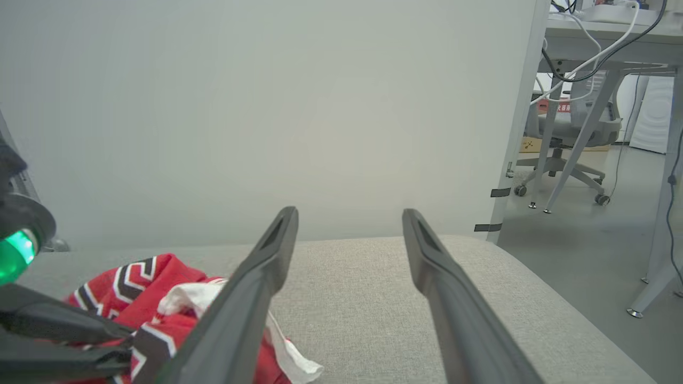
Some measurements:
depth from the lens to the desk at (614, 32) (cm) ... 53.0
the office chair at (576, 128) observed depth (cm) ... 130.7
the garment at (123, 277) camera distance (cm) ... 17.2
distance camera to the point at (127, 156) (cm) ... 60.1
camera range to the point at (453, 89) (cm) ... 52.1
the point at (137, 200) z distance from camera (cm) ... 64.4
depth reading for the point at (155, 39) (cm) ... 49.9
